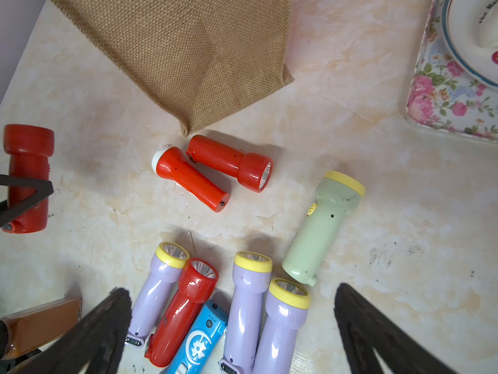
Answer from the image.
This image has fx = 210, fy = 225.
If you tore the picture into two strips with a vertical tear separating the lilac flashlight @ (251, 273) from the green flashlight @ (338, 193), which strip would the lilac flashlight @ (251, 273) be on, the right or left strip?
left
With x increasing toward the image's left edge, which of the green flashlight @ (338, 193) or the lilac flashlight @ (251, 273) has the larger x?
the lilac flashlight
